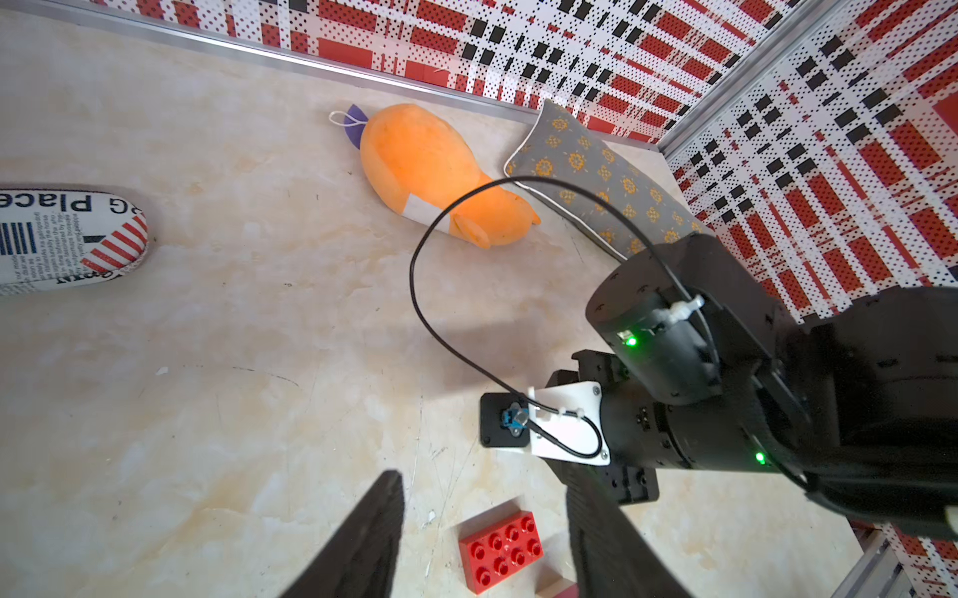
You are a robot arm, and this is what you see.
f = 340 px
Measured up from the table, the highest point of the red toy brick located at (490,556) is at 2.4 cm.
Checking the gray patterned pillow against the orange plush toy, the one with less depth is the orange plush toy.
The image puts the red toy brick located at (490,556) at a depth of 26.3 cm.
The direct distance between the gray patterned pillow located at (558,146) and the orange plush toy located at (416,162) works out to 24.8 cm.
